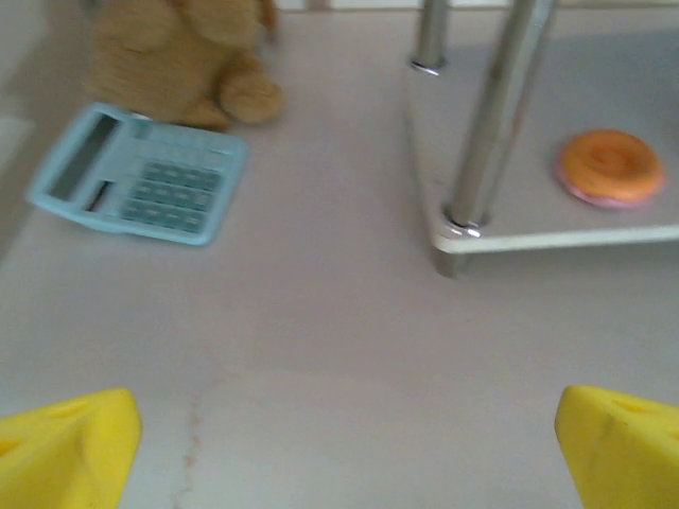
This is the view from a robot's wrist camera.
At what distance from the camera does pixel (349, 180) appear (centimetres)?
Roughly 36.9 cm
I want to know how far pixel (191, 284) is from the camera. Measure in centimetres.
Roughly 32.2 cm
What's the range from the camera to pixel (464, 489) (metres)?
Roughly 0.241 m
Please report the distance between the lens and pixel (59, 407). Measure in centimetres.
Roughly 8.3 cm
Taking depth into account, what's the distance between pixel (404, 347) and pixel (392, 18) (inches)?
Roughly 16.0 in
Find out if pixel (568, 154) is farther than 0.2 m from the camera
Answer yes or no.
Yes
